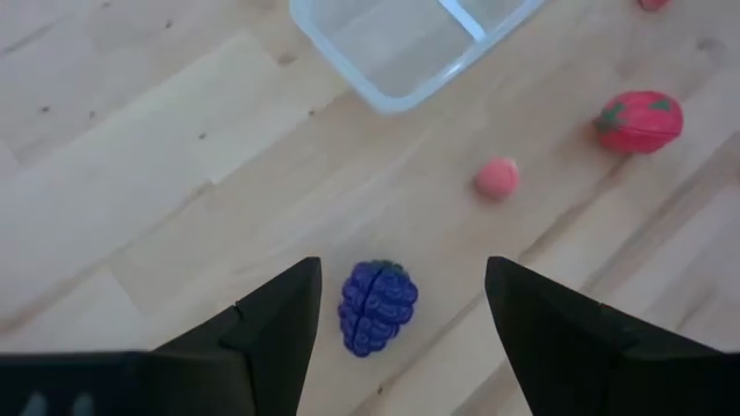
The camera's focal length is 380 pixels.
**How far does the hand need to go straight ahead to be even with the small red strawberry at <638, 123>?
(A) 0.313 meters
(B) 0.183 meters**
(B) 0.183 meters

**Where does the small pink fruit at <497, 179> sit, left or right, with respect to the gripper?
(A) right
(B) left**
(A) right

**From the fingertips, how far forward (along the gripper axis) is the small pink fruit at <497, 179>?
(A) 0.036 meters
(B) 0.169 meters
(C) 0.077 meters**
(B) 0.169 meters

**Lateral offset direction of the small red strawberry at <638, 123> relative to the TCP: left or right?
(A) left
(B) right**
(B) right

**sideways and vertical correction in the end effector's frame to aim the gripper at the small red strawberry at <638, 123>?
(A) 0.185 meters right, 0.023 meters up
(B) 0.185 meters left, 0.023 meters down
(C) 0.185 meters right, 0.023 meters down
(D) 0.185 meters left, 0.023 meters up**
(A) 0.185 meters right, 0.023 meters up

